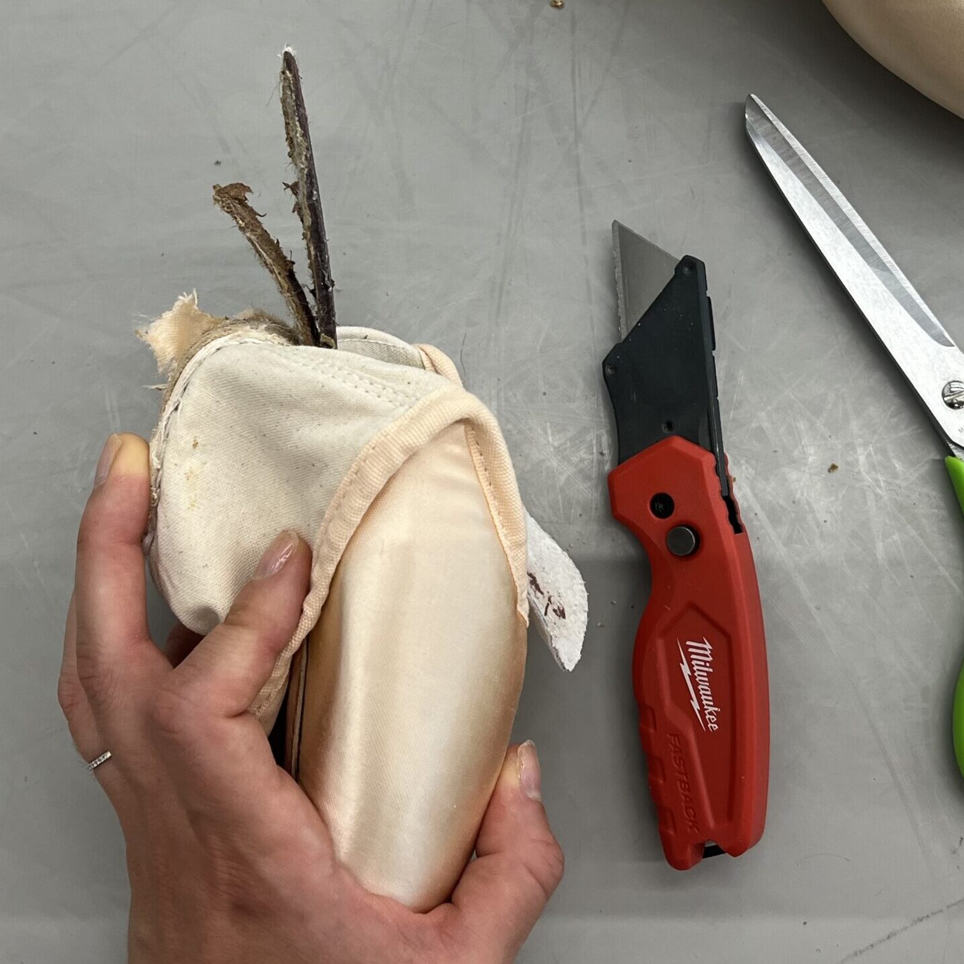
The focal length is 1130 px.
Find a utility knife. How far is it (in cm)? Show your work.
Location: (685, 565)
Edge pixels: (634, 232), (716, 853)
Apparent span = √((716 − 634)² + (853 − 232)²) = 626 px
Actual span ≈ 16.3 cm
Distance from the camera = focal length × actual span ÷ apparent span = 1130 × 16.3 ÷ 626 = 29.4 cm
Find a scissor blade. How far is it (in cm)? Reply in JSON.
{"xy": [889, 302], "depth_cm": 31.8}
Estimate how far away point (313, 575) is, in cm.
23.7
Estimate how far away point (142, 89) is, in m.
0.34
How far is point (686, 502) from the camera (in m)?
0.29
